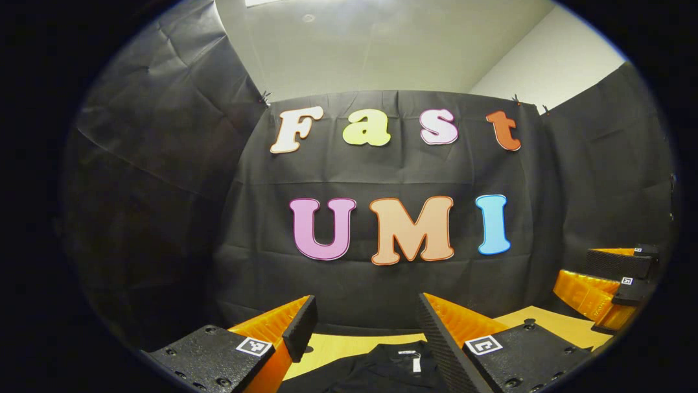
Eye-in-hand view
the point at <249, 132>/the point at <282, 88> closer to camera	the point at <249, 132>
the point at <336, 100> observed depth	1086 millimeters
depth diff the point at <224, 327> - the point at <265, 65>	-1268 millimeters
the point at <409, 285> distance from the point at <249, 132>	1204 millimeters
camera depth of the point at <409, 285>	719 millimeters
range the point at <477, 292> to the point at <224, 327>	1207 millimeters
